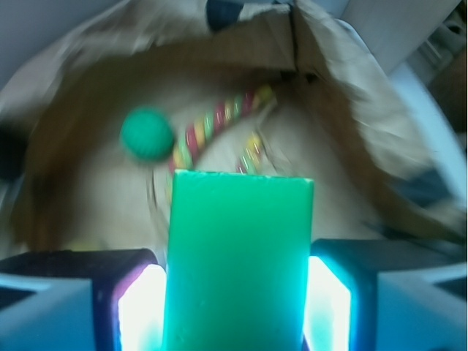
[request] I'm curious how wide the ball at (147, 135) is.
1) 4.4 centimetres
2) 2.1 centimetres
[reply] 1) 4.4 centimetres
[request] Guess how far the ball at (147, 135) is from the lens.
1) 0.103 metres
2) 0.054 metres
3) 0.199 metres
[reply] 3) 0.199 metres
